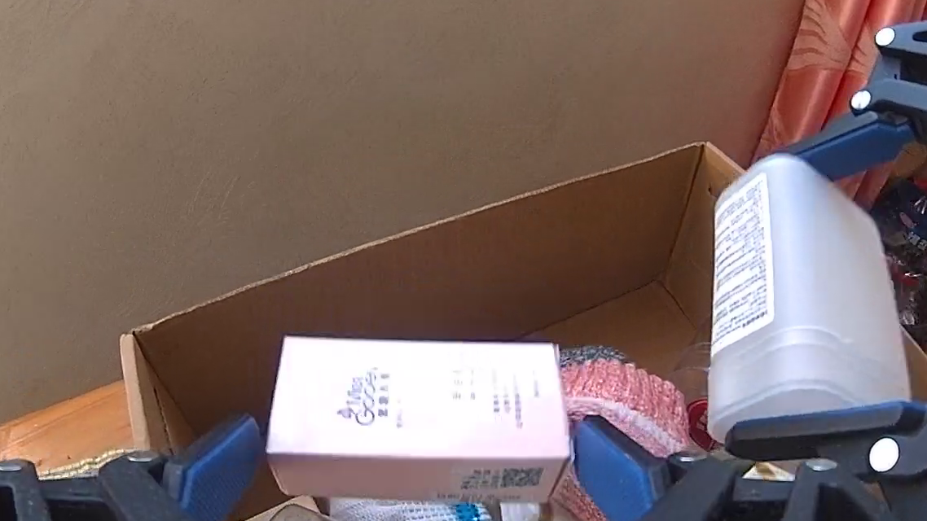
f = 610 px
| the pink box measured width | 3.6 centimeters |
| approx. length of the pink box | 6.4 centimeters |
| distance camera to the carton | 24.6 centimeters |
